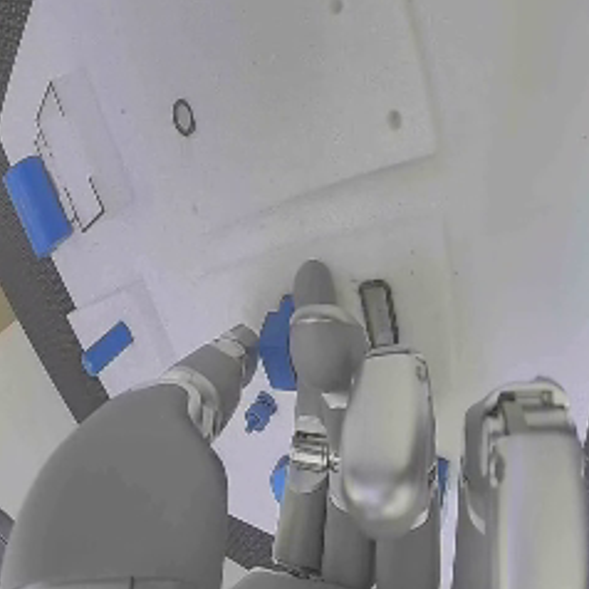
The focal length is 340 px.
Query: Nearer to camera: the point at (134, 194), or the point at (194, 201)?
Result: the point at (194, 201)
Query: What depth would a depth sensor at the camera report for the point at (543, 184) in cm?
Result: ~8.4 centimeters
Query: what depth is the point at (124, 179) at
(Unit: cm)
Result: ~18.0 centimeters
Query: Which is closer: the point at (112, 53), the point at (120, 176)?
Result: the point at (112, 53)
Query: Could you estimate how far the point at (48, 397) is from the camera in cm?
Result: ~107.3 centimeters
Query: Please determine how far apart the point at (112, 53) and the point at (134, 194) are. (Unit: cm)
Result: ~6.5 centimeters
